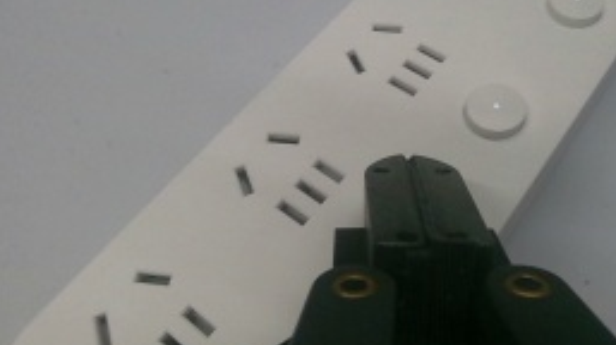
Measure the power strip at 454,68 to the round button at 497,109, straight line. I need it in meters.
0.017 meters
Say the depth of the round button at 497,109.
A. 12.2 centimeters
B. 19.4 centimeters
A
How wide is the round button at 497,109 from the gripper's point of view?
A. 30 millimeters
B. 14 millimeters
B
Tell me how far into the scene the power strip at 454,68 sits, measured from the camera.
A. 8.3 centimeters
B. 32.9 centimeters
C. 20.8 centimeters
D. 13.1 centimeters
D
